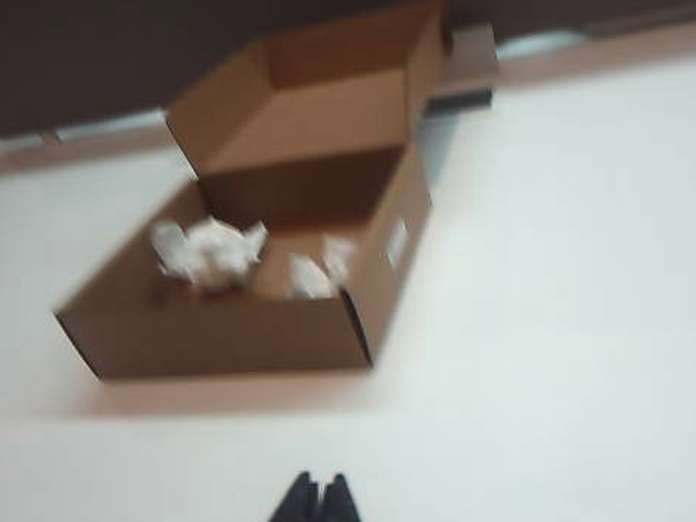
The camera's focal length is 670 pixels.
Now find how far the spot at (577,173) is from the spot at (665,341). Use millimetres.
201
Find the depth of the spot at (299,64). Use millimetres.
710
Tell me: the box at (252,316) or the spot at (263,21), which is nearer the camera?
box at (252,316)
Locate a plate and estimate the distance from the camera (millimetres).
no plate in this image
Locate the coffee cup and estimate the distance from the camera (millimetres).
not in this picture
